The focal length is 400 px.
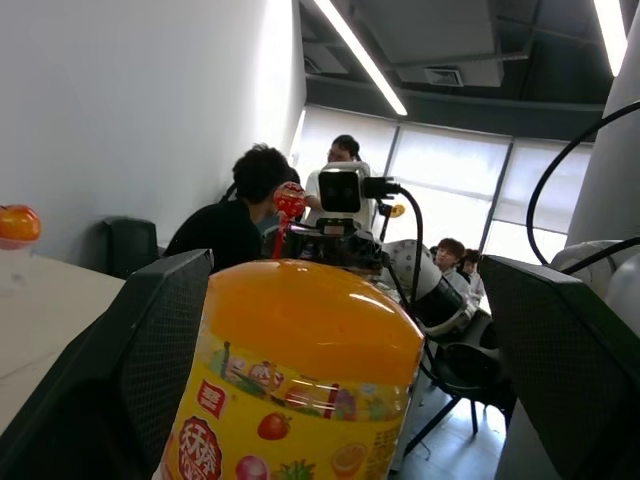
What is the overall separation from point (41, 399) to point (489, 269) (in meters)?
0.095

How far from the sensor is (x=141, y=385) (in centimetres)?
6.2

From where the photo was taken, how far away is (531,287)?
0.079 metres

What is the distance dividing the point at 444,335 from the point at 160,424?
15.97 inches

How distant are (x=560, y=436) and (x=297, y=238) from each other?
25.8 centimetres

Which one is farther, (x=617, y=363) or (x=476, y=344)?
(x=476, y=344)

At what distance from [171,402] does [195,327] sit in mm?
18

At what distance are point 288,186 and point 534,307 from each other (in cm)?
25.9

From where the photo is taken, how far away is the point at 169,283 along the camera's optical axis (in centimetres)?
7.3

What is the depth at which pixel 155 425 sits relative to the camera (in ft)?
0.222

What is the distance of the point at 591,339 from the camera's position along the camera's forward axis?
0.063m

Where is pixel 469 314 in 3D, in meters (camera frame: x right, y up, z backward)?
(0.163, -0.079, -0.426)

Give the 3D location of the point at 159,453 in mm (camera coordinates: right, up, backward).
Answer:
(-29, -38, -70)

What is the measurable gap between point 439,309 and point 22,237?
0.702 m

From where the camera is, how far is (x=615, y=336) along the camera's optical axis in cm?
6.2

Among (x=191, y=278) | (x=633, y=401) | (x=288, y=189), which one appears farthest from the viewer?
(x=288, y=189)

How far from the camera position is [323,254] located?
30.2 cm

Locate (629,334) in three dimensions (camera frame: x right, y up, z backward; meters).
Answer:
(0.050, -0.015, -0.063)

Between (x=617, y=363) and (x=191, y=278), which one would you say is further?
(x=191, y=278)

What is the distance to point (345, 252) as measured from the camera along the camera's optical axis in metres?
0.302

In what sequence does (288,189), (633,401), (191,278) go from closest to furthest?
(633,401) → (191,278) → (288,189)

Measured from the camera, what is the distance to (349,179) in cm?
34.4
